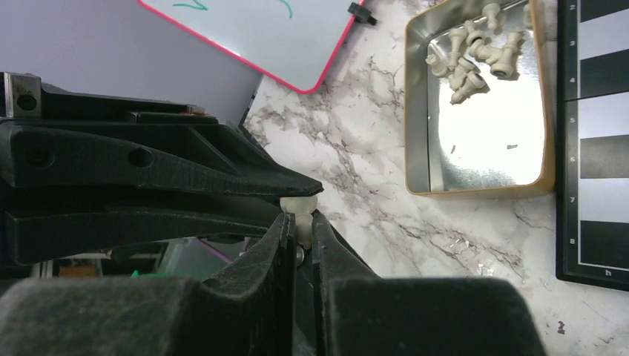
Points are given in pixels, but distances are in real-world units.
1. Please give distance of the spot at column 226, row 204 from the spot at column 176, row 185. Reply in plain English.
The real-world distance between the spot at column 226, row 204 and the spot at column 176, row 185 is approximately 1.3 inches.
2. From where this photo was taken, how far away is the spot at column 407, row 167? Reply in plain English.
The estimated depth of the spot at column 407, row 167 from the camera is 12.5 inches.
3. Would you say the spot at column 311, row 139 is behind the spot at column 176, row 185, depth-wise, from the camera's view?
Yes
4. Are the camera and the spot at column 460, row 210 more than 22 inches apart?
No
